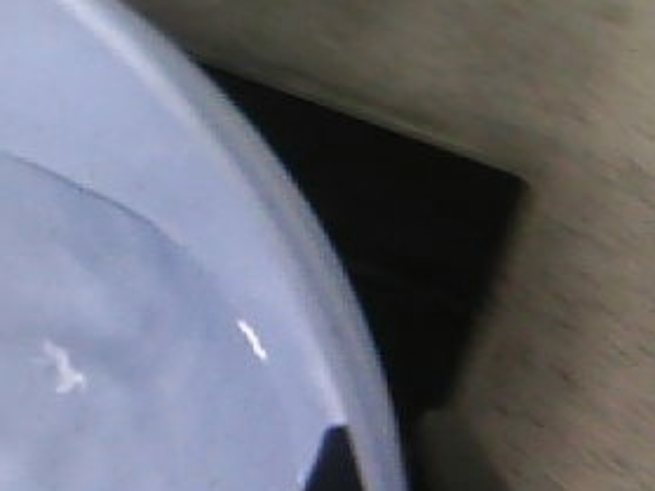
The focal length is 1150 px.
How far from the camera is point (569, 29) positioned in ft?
1.247

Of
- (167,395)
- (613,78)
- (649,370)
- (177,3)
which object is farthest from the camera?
(177,3)

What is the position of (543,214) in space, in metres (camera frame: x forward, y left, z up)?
(0.364, -0.069, 0.010)

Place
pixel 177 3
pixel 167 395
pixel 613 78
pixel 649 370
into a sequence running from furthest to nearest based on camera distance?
pixel 177 3 → pixel 613 78 → pixel 649 370 → pixel 167 395

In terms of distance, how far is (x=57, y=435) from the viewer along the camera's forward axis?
156 mm

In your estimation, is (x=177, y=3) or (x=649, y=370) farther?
(x=177, y=3)

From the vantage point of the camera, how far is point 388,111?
1.241ft

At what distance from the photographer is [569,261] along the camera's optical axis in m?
0.359

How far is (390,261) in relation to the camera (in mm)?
359

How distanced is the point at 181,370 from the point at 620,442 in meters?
0.225

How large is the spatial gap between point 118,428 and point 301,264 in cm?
4.5

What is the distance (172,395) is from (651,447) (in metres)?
0.228

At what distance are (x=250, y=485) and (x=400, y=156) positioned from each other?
235mm

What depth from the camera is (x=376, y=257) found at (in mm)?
360

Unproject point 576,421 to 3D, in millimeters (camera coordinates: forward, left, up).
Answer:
(346, -75, -53)

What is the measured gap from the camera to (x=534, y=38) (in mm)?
381

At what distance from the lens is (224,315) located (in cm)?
14.5

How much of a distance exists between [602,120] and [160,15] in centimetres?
15.6

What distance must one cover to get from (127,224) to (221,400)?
26 mm

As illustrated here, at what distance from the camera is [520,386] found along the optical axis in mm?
351

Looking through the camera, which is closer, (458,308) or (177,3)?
(458,308)

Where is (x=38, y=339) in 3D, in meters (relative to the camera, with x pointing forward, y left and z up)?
(0.156, 0.038, -0.012)
